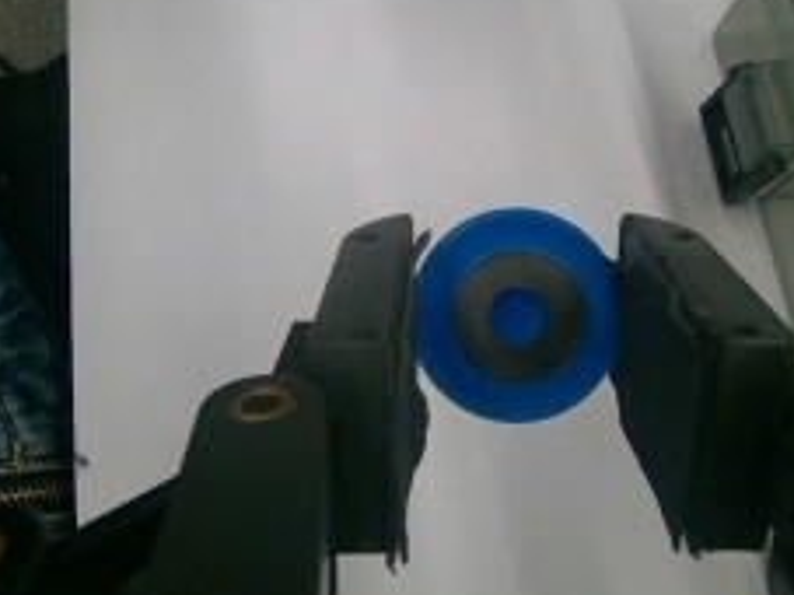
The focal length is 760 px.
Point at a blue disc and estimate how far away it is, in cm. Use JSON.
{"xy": [515, 292], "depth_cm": 8.8}
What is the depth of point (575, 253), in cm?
8.7
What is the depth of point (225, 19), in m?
0.20
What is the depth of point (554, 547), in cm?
16.6
